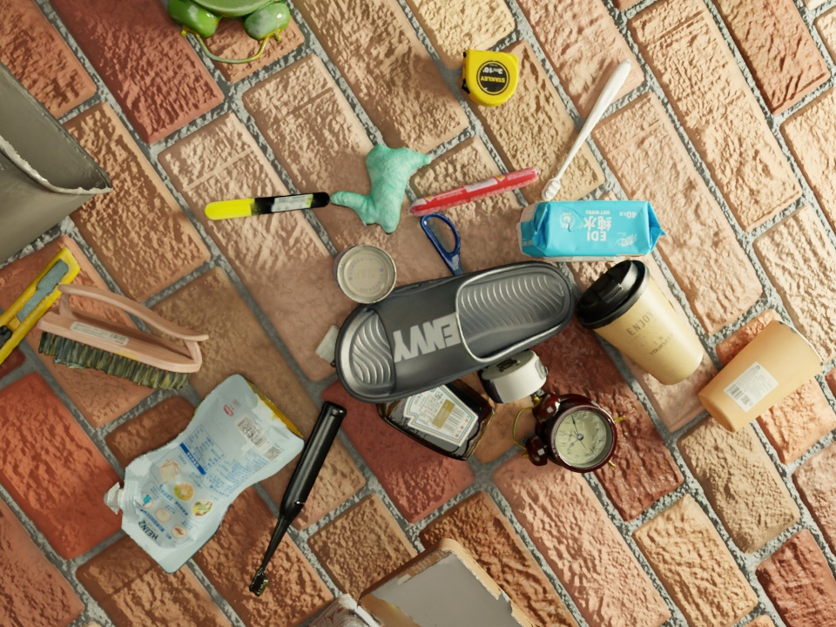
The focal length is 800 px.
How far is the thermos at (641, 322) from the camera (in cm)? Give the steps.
Opposite edges: (601, 275), (681, 381)
True span across the view ≈ 14.4 cm
Apparent span = √((681 − 601)² + (381 − 275)²) = 133 px
Distance from the camera = focal length × true span ÷ apparent span = 800 × 14.4 ÷ 133 = 86.6 cm
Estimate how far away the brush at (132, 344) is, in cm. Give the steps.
Opposite edges: (39, 319), (202, 363)
True span across the view ≈ 16.1 cm
Apparent span = √((202 − 39)² + (363 − 319)²) = 169 px
Distance from the camera = focal length × true span ÷ apparent span = 800 × 16.1 ÷ 169 = 76.2 cm
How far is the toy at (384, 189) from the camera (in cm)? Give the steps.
Opposite edges: (405, 147), (364, 225)
True span across the view ≈ 9.0 cm
Apparent span = √((405 − 364)² + (225 − 147)²) = 88 px
Distance from the camera = focal length × true span ÷ apparent span = 800 × 9.0 ÷ 88 = 81.8 cm
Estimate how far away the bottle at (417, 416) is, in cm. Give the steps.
Opposite edges: (316, 349), (484, 433)
True span across the view ≈ 19.5 cm
Apparent span = √((484 − 316)² + (433 − 349)²) = 188 px
Distance from the camera = focal length × true span ÷ apparent span = 800 × 19.5 ÷ 188 = 83.0 cm
